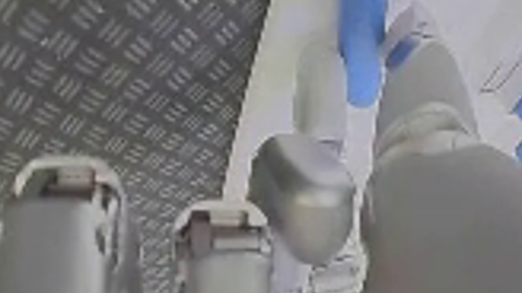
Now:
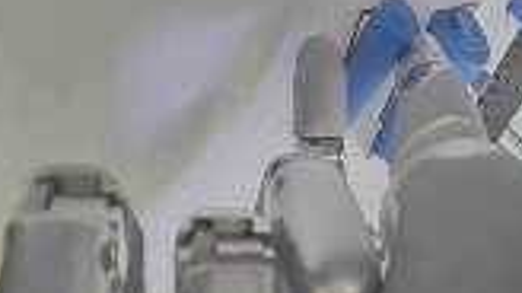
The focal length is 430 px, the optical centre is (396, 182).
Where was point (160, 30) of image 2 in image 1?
out of view
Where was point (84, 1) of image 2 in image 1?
out of view
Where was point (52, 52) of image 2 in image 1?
out of view
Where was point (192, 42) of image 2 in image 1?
out of view
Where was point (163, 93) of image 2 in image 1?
out of view
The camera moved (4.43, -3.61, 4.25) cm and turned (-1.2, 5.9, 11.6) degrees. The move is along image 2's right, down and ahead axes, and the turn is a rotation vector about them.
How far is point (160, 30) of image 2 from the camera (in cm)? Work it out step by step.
Same point in image 1: out of view, so can't triangulate
Depth by eye: about 8.8 cm
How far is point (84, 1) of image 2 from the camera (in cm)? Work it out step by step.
Same point in image 1: out of view, so can't triangulate
Depth by eye: about 6.8 cm
